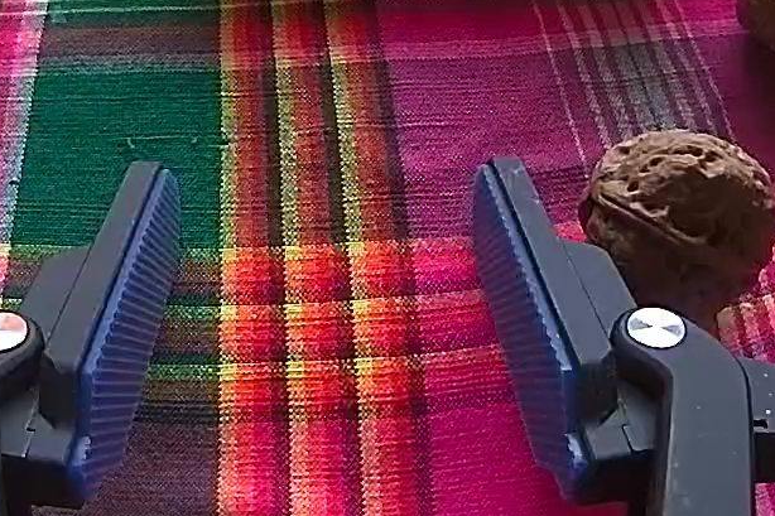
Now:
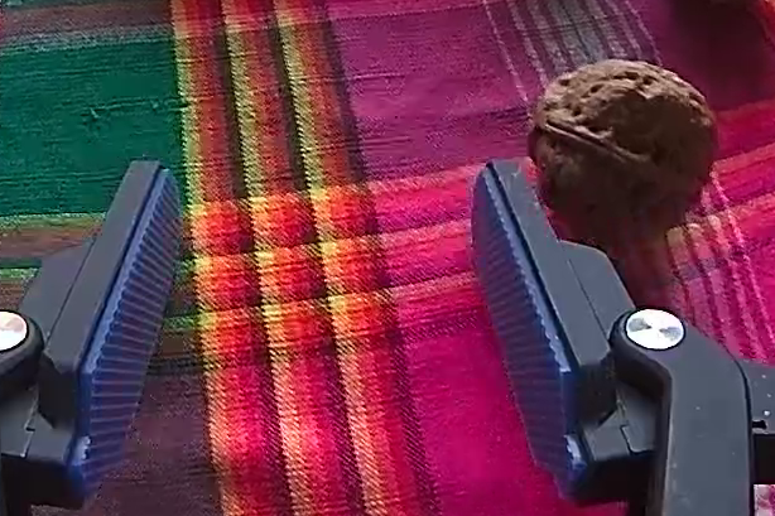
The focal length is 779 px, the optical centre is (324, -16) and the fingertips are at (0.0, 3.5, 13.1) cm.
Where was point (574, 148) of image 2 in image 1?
[627, 225]
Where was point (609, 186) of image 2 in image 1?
[660, 267]
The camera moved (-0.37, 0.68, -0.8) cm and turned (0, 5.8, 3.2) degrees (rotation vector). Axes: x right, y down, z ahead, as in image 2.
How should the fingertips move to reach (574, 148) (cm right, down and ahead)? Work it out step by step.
Same point in image 1: (627, 225)
Lens distortion: too large to triangulate
Depth by eye ≈ 11.3 cm
Right of the camera ≈ 3.8 cm
Down from the camera ≈ 2.5 cm
Offset = (right, down, depth) - fingertips = (3.8, 2.5, 11.3) - (0.0, 3.5, 13.1) = (3.8, -1.0, -1.8) cm
Is that point where the fingertips would close? maybe
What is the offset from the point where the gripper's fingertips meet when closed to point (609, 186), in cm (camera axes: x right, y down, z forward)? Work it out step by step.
Same point in image 1: (660, 267)
Lens distortion: too large to triangulate
Depth by eye ≈ 11.1 cm
Right of the camera ≈ 4.4 cm
Down from the camera ≈ 3.1 cm
Offset = (right, down, depth) - fingertips = (4.4, 3.1, 11.1) - (0.0, 3.5, 13.1) = (4.4, -0.4, -2.0) cm
Is that point where the fingertips would close? maybe
